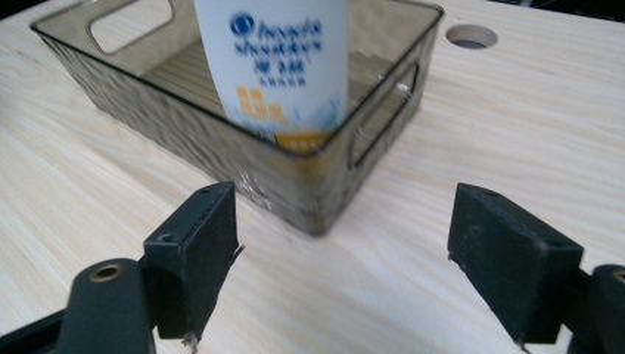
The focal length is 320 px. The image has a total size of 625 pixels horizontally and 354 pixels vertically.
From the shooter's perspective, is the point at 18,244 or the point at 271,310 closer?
the point at 271,310

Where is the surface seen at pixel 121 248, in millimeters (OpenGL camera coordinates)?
(-122, -46, -204)

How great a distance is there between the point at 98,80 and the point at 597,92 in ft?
1.27

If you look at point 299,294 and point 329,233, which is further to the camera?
point 329,233

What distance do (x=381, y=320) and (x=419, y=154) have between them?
12.0 centimetres

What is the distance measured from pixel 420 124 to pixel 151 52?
0.27 meters

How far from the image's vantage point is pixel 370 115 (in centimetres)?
16.8

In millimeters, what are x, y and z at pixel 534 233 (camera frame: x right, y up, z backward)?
(47, -12, -67)

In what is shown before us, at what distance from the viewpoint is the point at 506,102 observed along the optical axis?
25.7cm

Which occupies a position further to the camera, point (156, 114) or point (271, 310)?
point (156, 114)

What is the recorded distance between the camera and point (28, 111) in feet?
1.00

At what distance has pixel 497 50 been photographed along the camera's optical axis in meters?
0.30

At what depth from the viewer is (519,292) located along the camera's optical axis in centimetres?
6.9

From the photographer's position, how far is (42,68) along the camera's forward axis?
351mm

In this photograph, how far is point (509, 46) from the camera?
0.31m

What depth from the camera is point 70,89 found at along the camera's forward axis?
32.1 cm

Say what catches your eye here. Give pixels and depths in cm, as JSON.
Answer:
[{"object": "bin", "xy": [317, 199], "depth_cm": 16.6}]

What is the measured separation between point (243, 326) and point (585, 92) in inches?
12.21
